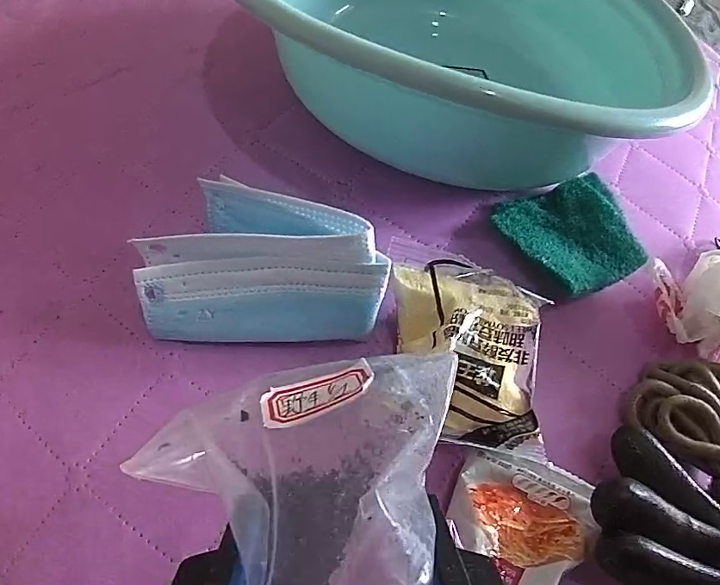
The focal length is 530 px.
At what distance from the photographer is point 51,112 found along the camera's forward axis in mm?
274

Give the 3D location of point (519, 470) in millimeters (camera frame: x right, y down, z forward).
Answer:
(64, 69, 194)

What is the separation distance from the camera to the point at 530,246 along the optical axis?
0.25 m

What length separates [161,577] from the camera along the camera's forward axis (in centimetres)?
16.6

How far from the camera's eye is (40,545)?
163 mm

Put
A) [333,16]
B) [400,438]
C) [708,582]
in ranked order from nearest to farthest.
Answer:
[400,438] < [708,582] < [333,16]

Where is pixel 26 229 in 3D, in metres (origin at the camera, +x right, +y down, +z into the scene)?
(-0.168, -0.038, 0.231)

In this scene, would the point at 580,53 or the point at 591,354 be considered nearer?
the point at 591,354

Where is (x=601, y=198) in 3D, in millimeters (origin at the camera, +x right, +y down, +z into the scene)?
(132, -55, 268)

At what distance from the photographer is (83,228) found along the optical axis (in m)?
0.24

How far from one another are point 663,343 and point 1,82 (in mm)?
441

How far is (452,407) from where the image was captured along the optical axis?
198 millimetres

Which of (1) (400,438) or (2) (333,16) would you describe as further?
(2) (333,16)

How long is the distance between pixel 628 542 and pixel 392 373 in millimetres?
121

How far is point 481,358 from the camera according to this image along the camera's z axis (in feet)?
0.66

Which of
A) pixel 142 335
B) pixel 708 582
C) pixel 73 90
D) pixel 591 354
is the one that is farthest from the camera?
pixel 73 90

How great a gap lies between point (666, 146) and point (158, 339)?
35.4 cm

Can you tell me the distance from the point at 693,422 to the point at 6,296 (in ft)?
1.08

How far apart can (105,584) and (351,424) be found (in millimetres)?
141

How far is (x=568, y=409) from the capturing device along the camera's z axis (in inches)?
8.81

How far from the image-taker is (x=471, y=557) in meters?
0.09

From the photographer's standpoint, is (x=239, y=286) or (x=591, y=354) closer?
(x=239, y=286)

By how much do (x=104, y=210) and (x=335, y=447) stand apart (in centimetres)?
20.6
